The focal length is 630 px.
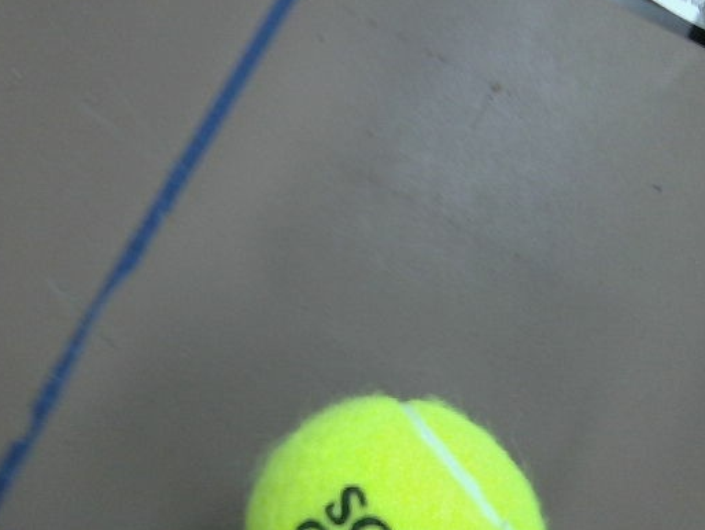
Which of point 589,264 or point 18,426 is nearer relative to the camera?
point 18,426

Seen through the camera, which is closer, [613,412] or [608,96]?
[613,412]

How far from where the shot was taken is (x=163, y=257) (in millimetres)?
322

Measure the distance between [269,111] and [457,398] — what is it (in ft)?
0.59

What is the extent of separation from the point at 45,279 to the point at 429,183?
0.668 feet

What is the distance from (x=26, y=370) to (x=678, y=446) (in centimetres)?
32.6

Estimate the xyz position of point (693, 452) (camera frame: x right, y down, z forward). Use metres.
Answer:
(0.170, 0.094, 0.323)

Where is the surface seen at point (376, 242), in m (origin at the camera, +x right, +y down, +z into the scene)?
(0.012, -0.012, 0.331)

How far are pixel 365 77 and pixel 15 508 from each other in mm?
279

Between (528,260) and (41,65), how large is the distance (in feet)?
0.92

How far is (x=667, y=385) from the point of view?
1.075 ft

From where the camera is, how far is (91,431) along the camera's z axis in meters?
0.31

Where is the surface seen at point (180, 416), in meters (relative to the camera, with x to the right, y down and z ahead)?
(-0.085, 0.074, 0.310)

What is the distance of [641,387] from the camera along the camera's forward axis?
327 mm

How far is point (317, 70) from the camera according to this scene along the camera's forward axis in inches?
13.55

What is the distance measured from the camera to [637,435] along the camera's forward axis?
12.69 inches

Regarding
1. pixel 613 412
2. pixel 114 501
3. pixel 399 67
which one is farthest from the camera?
pixel 399 67

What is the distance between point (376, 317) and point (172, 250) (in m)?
0.11

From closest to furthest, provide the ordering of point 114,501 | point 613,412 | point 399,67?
point 114,501
point 613,412
point 399,67

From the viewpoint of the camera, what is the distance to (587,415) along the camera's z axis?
12.70 inches

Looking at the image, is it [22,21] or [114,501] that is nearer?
[114,501]

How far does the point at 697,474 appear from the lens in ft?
1.05

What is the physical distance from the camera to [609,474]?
318 mm
